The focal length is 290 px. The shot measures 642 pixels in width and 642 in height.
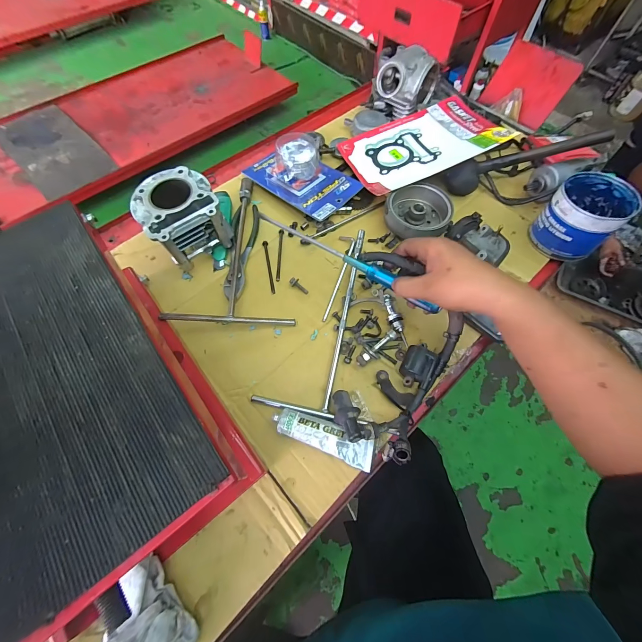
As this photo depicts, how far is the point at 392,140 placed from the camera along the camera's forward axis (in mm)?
574

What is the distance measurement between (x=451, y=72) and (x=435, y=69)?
1526 mm

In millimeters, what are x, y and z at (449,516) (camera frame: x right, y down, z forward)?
(224, 341, 504)

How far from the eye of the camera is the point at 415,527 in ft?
1.643

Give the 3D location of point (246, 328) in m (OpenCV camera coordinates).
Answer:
(-0.112, 0.011, 0.437)

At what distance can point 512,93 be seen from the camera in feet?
2.059

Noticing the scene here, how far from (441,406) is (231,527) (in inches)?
35.60

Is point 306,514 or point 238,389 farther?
point 238,389

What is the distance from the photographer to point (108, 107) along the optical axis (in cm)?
156.4

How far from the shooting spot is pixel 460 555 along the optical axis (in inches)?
18.80

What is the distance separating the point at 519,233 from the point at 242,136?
5.167 ft

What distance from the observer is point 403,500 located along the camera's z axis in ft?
1.700

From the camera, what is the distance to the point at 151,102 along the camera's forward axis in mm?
1595

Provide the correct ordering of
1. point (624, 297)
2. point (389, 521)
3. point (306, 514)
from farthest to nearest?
point (624, 297), point (389, 521), point (306, 514)

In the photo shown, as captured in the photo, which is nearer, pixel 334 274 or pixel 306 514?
pixel 306 514

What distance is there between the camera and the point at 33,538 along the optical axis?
0.655 feet

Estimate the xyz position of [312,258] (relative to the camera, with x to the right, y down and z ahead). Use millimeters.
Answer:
(-14, -106, 489)

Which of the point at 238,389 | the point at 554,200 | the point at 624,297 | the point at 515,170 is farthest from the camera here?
the point at 624,297

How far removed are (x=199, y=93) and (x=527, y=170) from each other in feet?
6.113

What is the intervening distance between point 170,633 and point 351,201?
0.614 metres

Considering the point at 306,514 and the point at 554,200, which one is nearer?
the point at 306,514

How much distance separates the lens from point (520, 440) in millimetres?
993

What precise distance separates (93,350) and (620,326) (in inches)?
65.00
